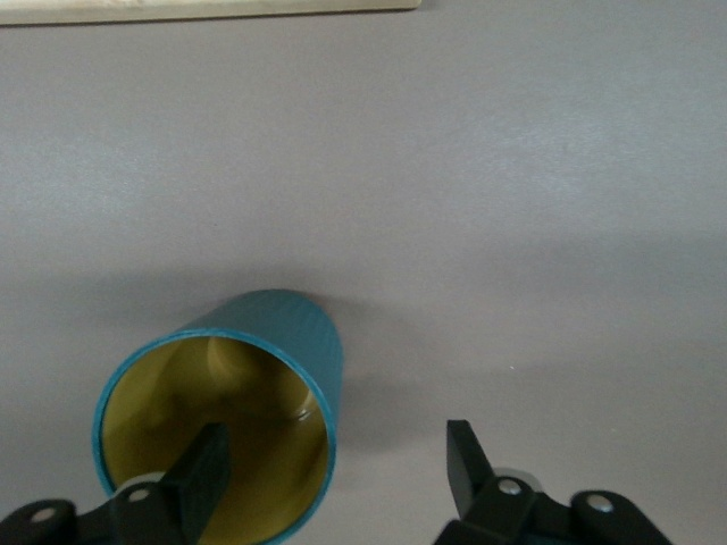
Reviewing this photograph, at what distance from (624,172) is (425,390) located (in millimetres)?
152

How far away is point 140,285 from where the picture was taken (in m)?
0.227

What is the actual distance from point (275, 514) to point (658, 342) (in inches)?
8.23

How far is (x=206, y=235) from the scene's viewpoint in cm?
22.5

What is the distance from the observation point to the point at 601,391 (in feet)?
0.772

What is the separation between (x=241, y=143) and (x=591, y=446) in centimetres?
24.6

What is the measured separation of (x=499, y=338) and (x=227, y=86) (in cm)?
18.8

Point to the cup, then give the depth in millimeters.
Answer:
[285, 335], 150 millimeters

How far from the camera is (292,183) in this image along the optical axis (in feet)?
0.728

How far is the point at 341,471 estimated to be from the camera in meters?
0.240

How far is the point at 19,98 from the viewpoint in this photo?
21.6 cm

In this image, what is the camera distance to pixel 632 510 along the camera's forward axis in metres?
0.097

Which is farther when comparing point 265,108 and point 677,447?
point 677,447

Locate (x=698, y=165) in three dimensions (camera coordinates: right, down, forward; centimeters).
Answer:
(16.9, -5.6, 22.2)

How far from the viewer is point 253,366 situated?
0.231m

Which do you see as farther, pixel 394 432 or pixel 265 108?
pixel 394 432

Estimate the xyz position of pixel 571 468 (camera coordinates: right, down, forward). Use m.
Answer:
(0.113, 0.107, 0.240)
